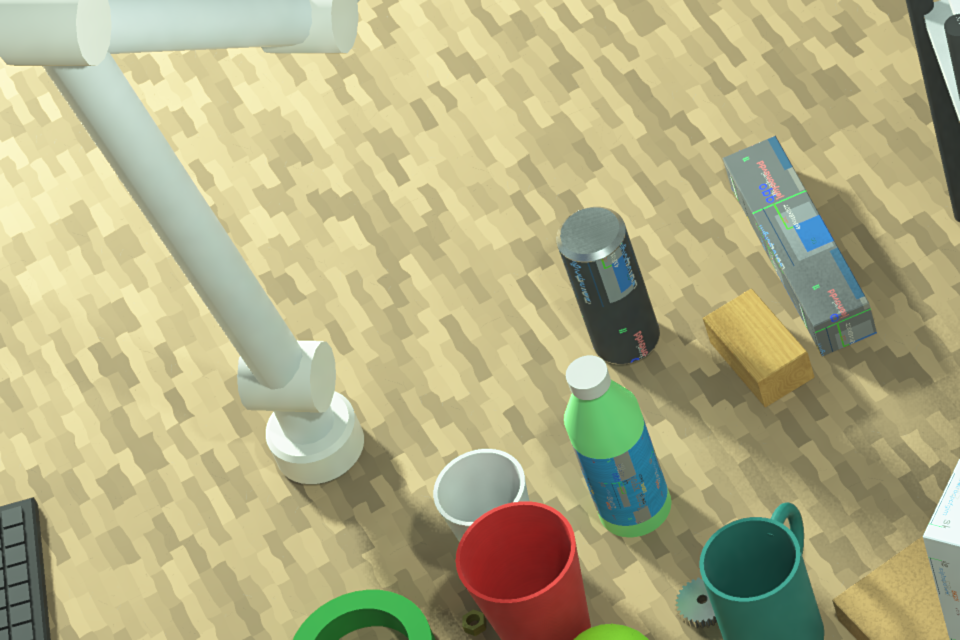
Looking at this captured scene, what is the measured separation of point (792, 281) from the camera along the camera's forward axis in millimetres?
2762

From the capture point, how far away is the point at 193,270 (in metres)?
2.58

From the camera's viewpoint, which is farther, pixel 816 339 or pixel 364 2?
pixel 364 2

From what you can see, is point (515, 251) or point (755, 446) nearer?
point (755, 446)

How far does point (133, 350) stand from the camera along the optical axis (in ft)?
9.63

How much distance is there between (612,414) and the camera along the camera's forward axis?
260.2 cm

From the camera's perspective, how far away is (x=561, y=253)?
2.71 m

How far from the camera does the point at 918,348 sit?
2.74m

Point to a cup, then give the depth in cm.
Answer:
[525, 572], 264.6 cm

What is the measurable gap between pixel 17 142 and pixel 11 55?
77.9cm

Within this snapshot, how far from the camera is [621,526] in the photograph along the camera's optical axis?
268.9cm

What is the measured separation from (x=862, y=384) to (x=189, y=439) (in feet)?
1.75

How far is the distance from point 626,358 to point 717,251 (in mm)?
126

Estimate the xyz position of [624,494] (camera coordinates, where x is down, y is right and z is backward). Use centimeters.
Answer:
(12.7, 10.5, -265.6)

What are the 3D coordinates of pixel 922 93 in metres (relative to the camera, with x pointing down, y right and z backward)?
(-0.180, 0.352, -2.900)

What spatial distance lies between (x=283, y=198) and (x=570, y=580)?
56.5 centimetres

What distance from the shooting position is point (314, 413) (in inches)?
108.70

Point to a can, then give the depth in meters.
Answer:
(608, 285), 2.724 meters
